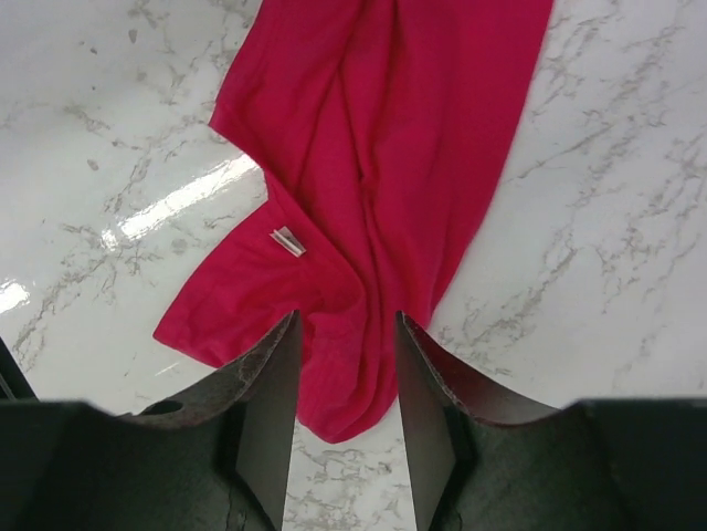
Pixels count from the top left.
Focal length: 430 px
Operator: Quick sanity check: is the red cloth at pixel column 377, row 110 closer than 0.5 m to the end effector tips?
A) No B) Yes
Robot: B
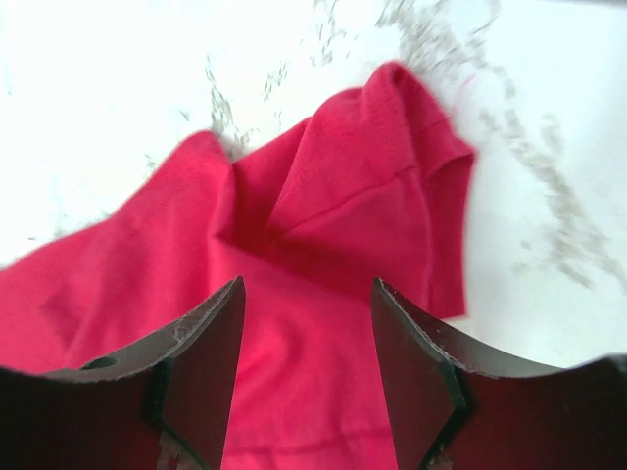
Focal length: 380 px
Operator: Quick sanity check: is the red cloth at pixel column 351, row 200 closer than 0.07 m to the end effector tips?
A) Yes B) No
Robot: A
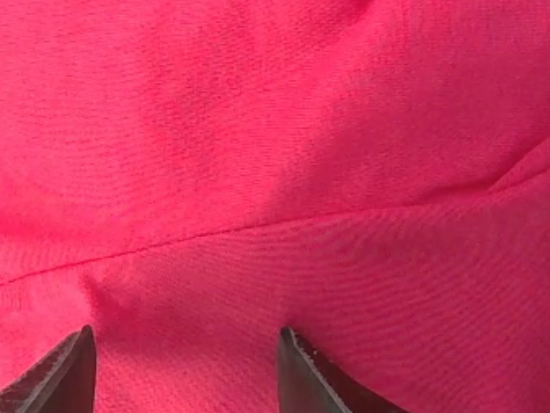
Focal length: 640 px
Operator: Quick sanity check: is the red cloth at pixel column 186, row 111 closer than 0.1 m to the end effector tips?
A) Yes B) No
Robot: A
